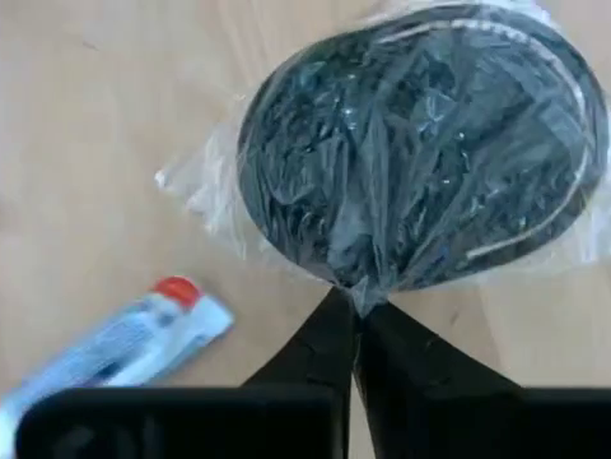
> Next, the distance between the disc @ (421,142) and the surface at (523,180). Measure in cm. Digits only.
2.7
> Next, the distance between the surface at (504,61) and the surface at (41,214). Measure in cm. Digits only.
17.0
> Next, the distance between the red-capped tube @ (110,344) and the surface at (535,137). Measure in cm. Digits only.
14.1
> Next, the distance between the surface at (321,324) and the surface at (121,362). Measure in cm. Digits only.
8.9
